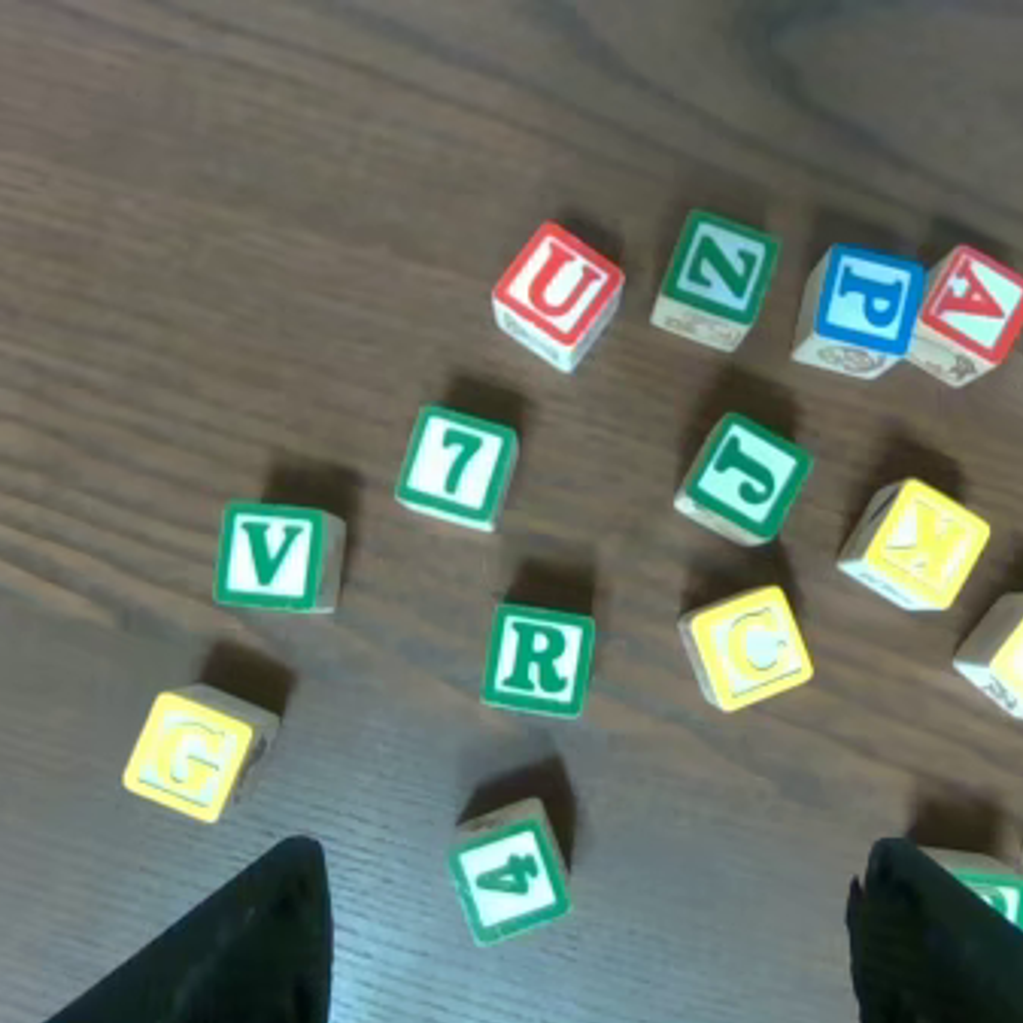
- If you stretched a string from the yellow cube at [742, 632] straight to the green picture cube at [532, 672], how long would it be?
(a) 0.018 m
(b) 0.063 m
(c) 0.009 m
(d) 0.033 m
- (b) 0.063 m
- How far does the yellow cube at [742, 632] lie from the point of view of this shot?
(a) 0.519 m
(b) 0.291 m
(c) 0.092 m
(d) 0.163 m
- (b) 0.291 m
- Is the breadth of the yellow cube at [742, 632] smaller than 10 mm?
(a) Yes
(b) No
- (b) No
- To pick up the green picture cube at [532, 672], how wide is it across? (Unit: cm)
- 3.0 cm
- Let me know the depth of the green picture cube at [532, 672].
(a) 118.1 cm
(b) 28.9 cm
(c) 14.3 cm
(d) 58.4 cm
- (b) 28.9 cm
